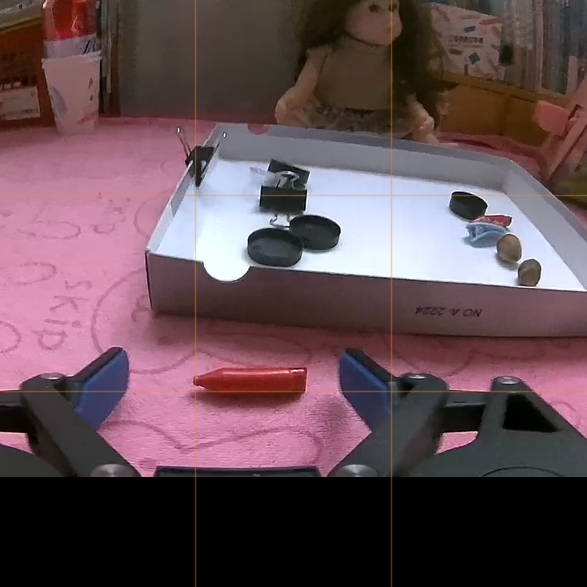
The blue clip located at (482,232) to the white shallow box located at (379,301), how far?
Roughly 15.2 centimetres.
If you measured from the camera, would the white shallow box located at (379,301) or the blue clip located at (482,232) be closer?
The white shallow box.
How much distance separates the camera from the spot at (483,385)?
Roughly 18.1 centimetres.
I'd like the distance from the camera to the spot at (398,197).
Roughly 35.4 centimetres.
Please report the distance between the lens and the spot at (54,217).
Roughly 27.3 centimetres.
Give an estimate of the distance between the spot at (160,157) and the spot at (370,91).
Roughly 24.9 centimetres.
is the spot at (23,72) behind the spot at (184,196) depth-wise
Yes.
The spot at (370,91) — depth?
Roughly 46.1 centimetres.
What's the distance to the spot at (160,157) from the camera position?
Roughly 39.0 centimetres.
